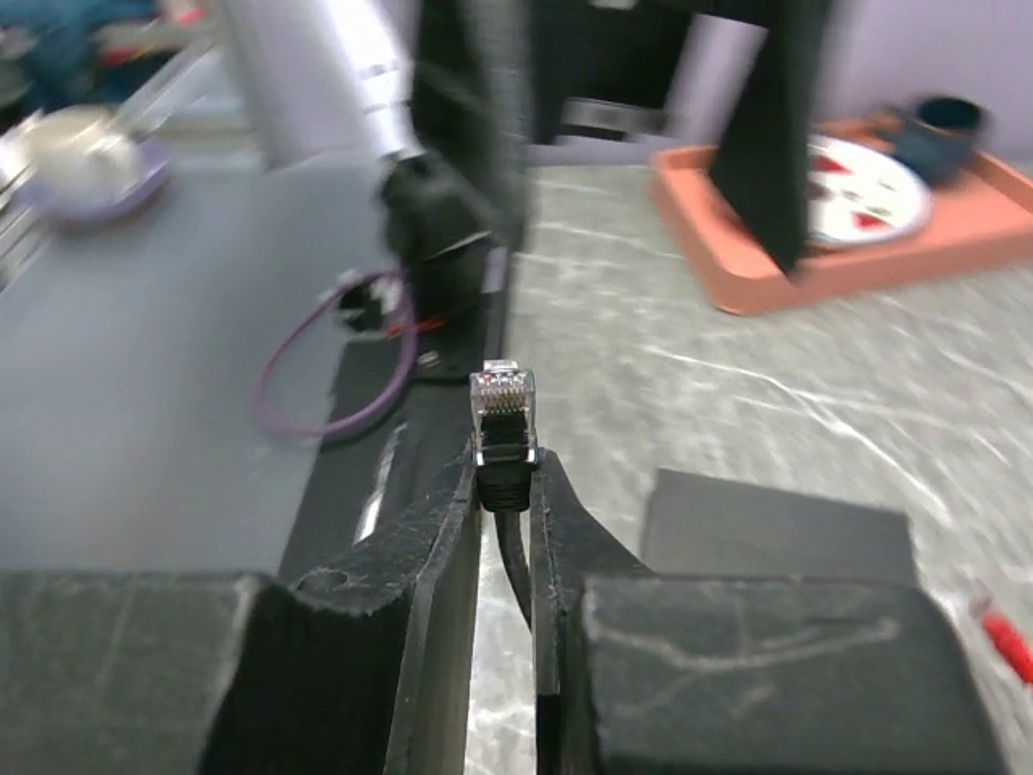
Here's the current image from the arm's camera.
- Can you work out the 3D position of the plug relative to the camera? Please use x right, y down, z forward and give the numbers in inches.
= (-0.2, 0.1, 5.1)
